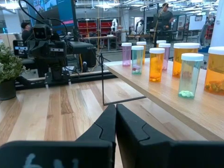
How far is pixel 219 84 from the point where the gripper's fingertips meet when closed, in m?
0.209

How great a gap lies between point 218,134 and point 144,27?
407.2cm

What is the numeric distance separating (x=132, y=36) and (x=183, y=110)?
3889 millimetres

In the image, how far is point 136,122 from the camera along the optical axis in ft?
0.248

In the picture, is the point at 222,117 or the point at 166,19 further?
the point at 166,19

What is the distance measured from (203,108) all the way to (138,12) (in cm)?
406.5

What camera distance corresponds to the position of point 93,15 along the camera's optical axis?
363.0 cm

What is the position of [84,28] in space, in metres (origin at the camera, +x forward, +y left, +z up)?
(3.526, 0.664, 1.317)

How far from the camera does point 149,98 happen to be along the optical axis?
25.3 centimetres

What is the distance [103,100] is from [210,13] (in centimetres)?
459.4

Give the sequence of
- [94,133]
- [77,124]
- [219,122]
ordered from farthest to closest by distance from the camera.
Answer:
[77,124] > [219,122] > [94,133]

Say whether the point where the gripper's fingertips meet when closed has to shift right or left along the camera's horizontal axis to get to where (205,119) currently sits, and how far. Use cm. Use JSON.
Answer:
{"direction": "right", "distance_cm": 10.4}

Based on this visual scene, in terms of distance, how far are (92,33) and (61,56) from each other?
329.9 centimetres

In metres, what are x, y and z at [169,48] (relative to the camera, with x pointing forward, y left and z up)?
(0.373, -0.137, 0.085)

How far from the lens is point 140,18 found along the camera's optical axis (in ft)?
12.602

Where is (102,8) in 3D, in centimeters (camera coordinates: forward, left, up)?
(361.7, 23.9, 182.5)

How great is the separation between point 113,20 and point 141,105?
3527 millimetres

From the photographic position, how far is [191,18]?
3.786 m

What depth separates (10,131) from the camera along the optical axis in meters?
0.386

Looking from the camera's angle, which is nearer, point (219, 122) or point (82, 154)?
point (82, 154)

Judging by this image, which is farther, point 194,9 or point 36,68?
point 194,9

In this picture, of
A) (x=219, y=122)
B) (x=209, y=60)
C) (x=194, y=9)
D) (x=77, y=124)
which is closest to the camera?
(x=219, y=122)

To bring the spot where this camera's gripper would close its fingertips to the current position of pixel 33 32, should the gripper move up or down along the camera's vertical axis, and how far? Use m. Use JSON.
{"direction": "up", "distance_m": 0.195}

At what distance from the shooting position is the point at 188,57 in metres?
0.219

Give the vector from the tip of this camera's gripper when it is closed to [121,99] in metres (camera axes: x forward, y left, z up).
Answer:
(0.451, -0.029, -0.040)

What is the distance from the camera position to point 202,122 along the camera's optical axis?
0.573ft

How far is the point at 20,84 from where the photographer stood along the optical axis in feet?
2.253
